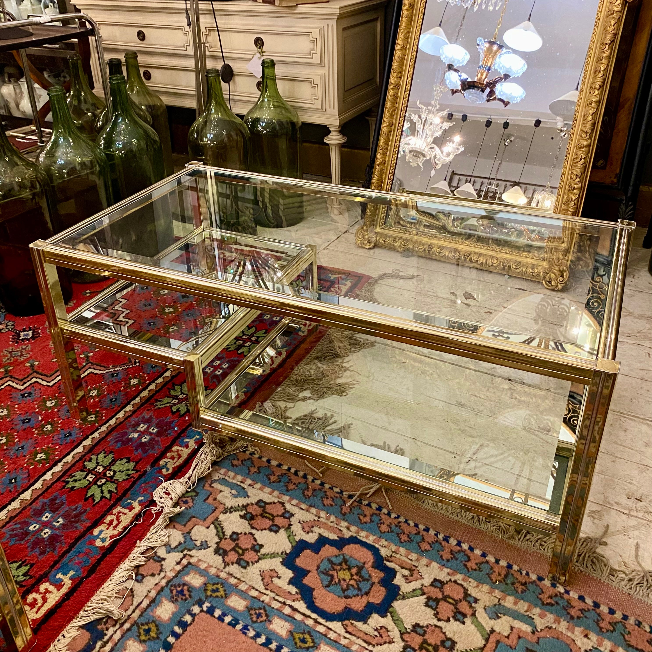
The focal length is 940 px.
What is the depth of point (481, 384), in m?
1.812
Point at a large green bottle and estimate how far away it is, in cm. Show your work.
Position in the image: (73, 172)
Endpoints: (58, 86), (93, 280)
Span in the image = sqrt((93 - 58)**2 + (280 - 86)**2) = 197 px
Real span ~ 48.4 cm
Depth = focal length * real span / span in the image = 940 * 48.4 / 197 = 230.9 cm
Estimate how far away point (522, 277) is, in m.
1.740
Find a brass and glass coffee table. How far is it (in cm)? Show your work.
Position in the image: (360, 337)
Endpoints: (32, 246), (607, 405)
Span in the image = sqrt((607 - 32)**2 + (405 - 246)**2) = 597 px
Real span ~ 113.4 cm
Depth = focal length * real span / span in the image = 940 * 113.4 / 597 = 178.6 cm
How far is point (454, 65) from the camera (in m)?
2.467
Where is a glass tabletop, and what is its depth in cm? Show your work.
Position in the image: (385, 272)
Endpoints: (53, 240), (608, 287)
Span in the image = sqrt((608 - 53)**2 + (287 - 240)**2) = 557 px
Real span ~ 109.5 cm
Depth = focal length * real span / span in the image = 940 * 109.5 / 557 = 184.8 cm
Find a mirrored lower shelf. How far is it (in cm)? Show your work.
Position in the image: (407, 409)
Endpoints: (209, 362), (572, 448)
Span in the image = sqrt((572 - 209)**2 + (448 - 362)**2) = 373 px
Real span ~ 70.5 cm
Depth = focal length * real span / span in the image = 940 * 70.5 / 373 = 177.7 cm
